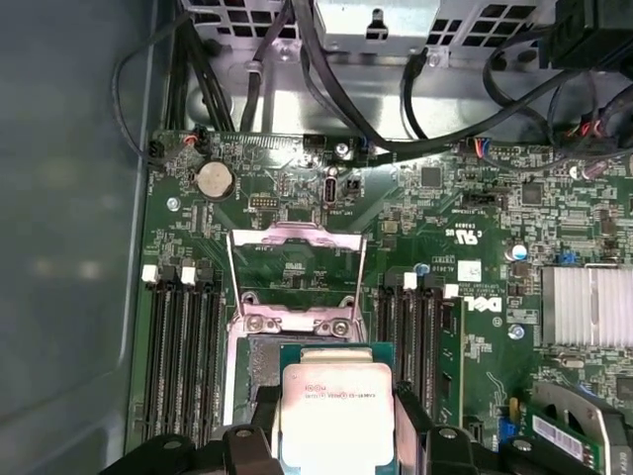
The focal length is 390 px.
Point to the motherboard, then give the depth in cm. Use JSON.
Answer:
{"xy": [445, 219], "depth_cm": 22.2}

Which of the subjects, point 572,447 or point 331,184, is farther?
point 331,184

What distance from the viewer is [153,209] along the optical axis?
0.224 meters

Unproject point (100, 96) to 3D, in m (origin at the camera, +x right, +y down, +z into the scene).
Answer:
(-0.098, -0.067, 0.179)

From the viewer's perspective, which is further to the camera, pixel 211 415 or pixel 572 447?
pixel 211 415

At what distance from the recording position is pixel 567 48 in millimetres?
170

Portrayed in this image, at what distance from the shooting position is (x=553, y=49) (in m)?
0.177

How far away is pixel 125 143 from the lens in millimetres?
203

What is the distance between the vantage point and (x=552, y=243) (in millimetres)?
221

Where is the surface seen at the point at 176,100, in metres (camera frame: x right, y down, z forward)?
(-0.087, -0.089, 0.245)

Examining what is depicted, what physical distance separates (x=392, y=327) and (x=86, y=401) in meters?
0.153

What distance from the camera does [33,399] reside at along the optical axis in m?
0.143

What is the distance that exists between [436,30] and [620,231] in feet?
0.511

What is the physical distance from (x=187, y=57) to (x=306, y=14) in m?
0.120

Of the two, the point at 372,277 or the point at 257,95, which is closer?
the point at 372,277

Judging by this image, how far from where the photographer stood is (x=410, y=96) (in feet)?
0.795

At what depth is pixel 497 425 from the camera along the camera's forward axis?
0.211 meters

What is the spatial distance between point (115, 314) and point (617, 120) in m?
0.299
